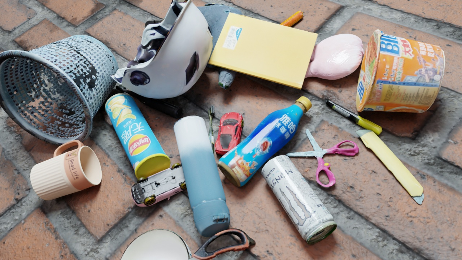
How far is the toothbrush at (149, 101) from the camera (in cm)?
78.7
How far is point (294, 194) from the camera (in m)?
0.524
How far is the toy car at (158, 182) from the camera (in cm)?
63.5
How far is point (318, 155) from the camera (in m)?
0.606
